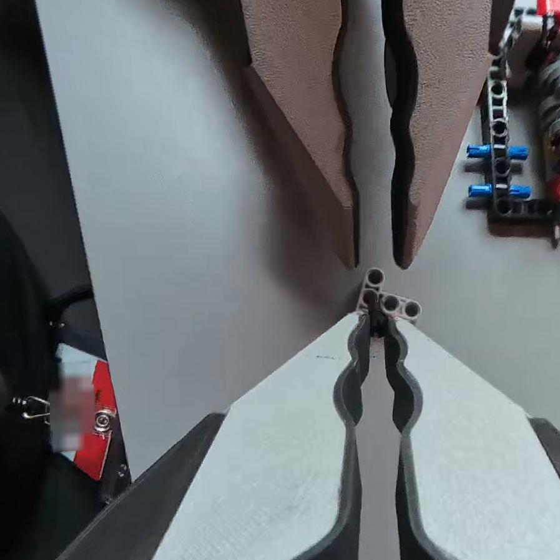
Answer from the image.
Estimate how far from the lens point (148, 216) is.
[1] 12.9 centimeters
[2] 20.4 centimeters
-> [2] 20.4 centimeters
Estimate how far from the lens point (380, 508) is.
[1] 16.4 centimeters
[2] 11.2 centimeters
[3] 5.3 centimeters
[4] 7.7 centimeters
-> [1] 16.4 centimeters
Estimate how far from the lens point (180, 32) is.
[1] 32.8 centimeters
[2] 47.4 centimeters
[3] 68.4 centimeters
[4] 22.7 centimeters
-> [4] 22.7 centimeters
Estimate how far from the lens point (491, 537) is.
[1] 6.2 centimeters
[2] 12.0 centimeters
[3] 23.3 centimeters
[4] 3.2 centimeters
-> [1] 6.2 centimeters
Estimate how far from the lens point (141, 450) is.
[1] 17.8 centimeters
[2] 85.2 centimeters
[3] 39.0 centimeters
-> [1] 17.8 centimeters
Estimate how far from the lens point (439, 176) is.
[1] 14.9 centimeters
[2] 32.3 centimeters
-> [1] 14.9 centimeters
